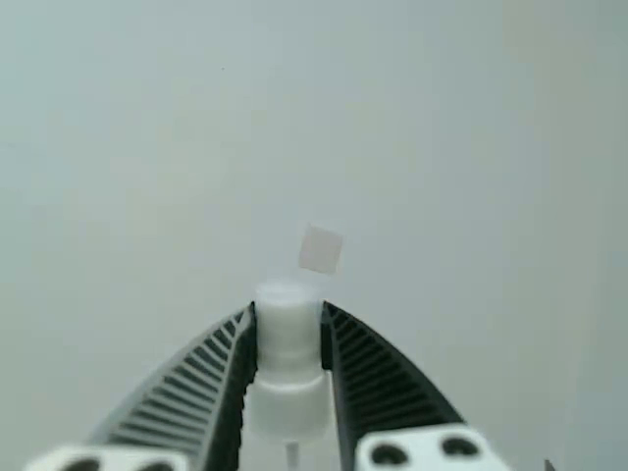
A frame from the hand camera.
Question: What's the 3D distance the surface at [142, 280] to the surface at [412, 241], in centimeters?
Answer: It's about 37.4 cm.

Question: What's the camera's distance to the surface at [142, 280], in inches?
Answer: Around 21.5 in.

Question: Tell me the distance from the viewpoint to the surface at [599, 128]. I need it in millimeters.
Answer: I'd say 739 mm.

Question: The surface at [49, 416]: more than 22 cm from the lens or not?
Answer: Yes.

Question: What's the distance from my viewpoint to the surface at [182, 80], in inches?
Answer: About 21.8 in from the camera.

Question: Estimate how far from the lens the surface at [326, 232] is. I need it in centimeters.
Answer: 61.2 cm, roughly.

